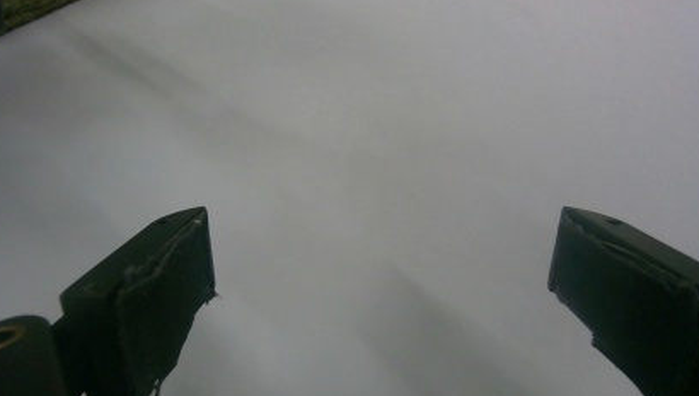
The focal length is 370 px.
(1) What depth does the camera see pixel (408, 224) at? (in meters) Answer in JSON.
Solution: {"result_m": 0.163}
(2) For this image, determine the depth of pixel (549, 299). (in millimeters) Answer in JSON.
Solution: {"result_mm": 142}
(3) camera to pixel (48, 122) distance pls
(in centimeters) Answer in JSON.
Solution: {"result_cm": 21.0}
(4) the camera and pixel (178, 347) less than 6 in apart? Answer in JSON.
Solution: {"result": true}
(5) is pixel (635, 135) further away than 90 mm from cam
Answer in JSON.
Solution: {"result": true}
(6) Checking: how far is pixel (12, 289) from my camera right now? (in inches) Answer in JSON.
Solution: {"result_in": 6.2}
